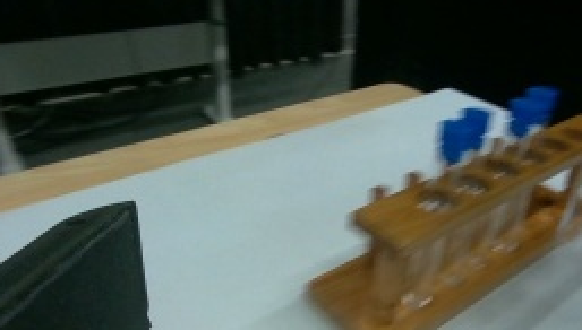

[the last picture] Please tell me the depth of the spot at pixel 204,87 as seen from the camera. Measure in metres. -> 2.37
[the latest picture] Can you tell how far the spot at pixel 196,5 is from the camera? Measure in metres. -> 2.17
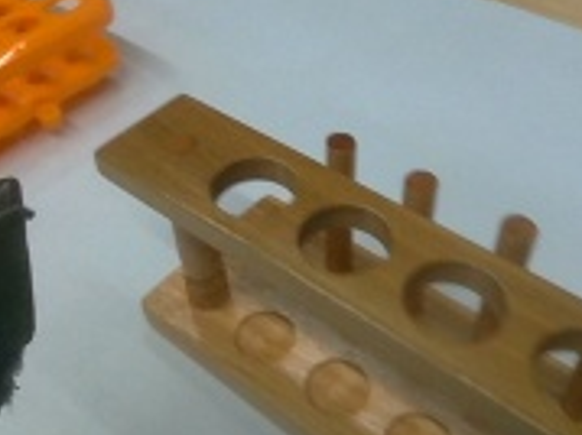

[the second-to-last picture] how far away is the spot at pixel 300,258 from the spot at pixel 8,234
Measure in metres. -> 0.21
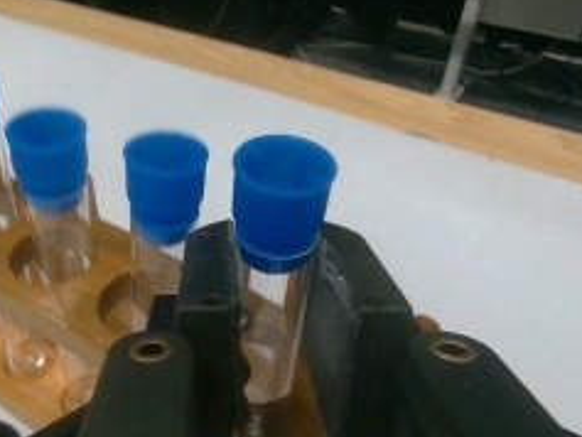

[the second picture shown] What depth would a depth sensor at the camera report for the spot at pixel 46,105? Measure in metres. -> 0.33
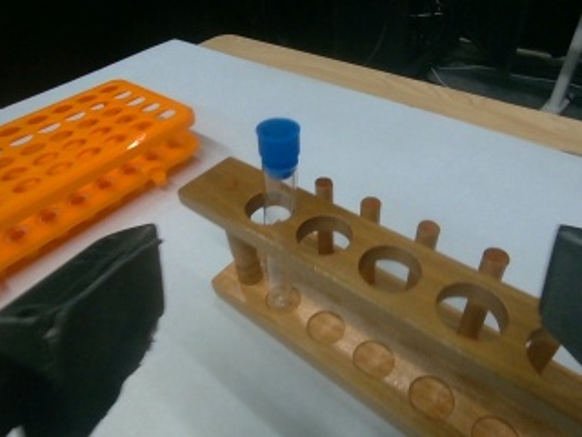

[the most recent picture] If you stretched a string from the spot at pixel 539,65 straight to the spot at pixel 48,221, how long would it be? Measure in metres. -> 2.15
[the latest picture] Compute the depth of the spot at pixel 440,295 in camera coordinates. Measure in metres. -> 0.14
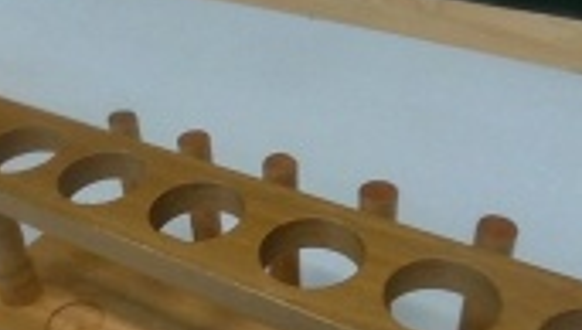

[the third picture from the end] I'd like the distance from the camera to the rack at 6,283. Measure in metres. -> 0.12
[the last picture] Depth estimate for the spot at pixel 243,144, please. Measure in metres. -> 0.35
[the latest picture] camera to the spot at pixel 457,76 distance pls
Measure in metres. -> 0.39
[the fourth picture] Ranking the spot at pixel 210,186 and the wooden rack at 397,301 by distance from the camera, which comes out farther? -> spot at pixel 210,186
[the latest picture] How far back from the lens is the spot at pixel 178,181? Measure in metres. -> 0.18
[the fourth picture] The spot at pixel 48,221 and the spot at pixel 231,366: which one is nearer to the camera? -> spot at pixel 231,366
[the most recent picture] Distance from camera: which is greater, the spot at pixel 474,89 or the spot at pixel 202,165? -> spot at pixel 474,89
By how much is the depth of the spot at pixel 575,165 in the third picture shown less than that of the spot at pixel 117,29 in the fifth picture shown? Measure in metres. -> 0.08
